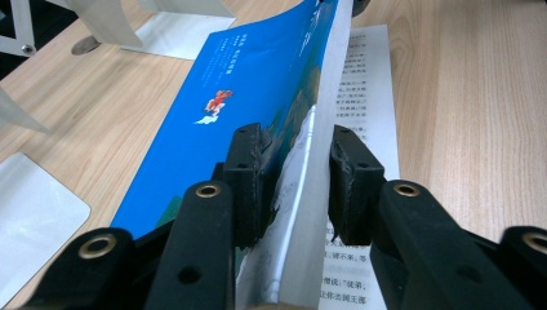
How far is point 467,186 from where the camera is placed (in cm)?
17.0

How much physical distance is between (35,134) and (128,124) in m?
0.11

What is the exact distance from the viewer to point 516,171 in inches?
6.70

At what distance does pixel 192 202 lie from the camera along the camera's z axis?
6.9 cm

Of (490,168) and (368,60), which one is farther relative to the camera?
(368,60)

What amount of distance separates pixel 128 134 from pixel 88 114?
0.07 meters

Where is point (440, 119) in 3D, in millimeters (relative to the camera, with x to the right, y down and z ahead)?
(121, -26, 202)

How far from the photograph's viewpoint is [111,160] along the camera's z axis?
24.2 cm

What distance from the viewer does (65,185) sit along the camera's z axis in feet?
0.78

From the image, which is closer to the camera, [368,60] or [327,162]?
[327,162]

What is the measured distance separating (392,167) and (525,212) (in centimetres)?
7.3

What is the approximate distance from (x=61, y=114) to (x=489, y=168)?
38.8cm

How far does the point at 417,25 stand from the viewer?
0.27 m

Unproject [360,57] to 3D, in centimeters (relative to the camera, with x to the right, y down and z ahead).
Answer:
(8.1, -9.1, 26.0)

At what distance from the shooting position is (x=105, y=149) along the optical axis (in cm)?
25.3

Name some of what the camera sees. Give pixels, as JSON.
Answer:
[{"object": "blue cover", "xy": [247, 84]}]

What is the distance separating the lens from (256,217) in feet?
0.28

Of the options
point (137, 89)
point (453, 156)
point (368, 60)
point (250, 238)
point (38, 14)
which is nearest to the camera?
point (250, 238)
